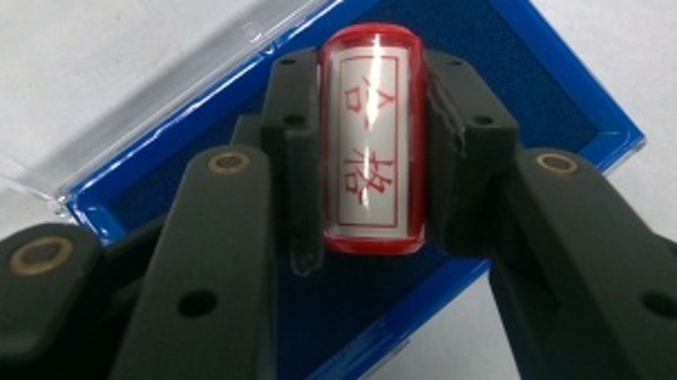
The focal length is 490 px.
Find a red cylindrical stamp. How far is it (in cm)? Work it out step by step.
Position in the image: (369, 54)
Edges: (373, 23), (373, 253)
Apparent size = 253 - 23 = 230 px
Physical size ≈ 4.8 cm
Distance from the camera = focal length * physical size / apparent size = 490 * 4.8 / 230 = 10.2 cm
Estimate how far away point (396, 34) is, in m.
0.103
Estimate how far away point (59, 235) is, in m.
0.066
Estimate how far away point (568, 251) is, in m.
0.061
